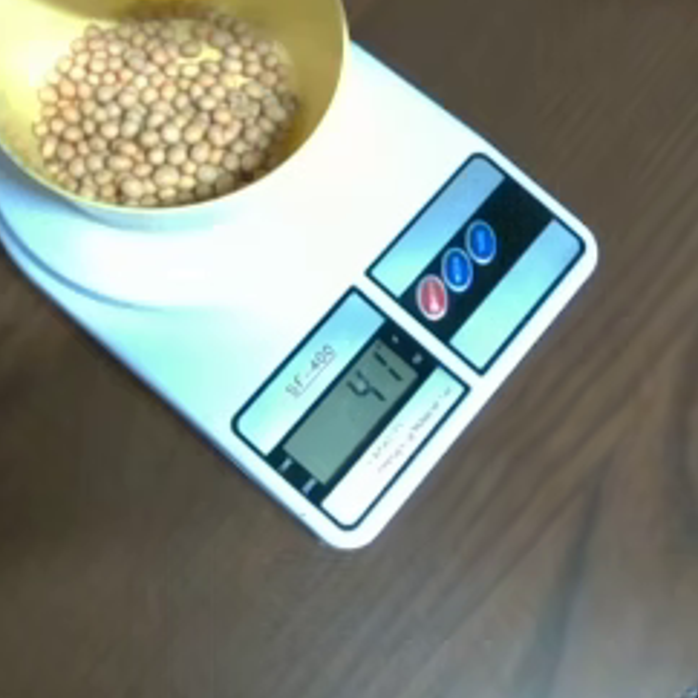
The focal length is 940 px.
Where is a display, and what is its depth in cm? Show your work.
Location: (359, 402)
Endpoints: (302, 468), (400, 354)
Size in the image = √((400 - 302)² + (468 - 354)²) = 150 px
Actual size ≈ 5.3 cm
Distance = focal length · actual size / size in the image = 940 · 5.3 / 150 = 33.2 cm
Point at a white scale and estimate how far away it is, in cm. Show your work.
Location: (327, 324)
Endpoints: (140, 377), (396, 76)
Size in the image = √((396 - 140)² + (377 - 76)²) = 395 px
Actual size ≈ 15.1 cm
Distance = focal length · actual size / size in the image = 940 · 15.1 / 395 = 35.9 cm
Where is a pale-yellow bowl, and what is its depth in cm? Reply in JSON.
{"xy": [38, 7], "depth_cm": 31.8}
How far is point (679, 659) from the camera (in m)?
0.315
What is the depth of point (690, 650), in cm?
31.6
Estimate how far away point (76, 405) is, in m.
0.340
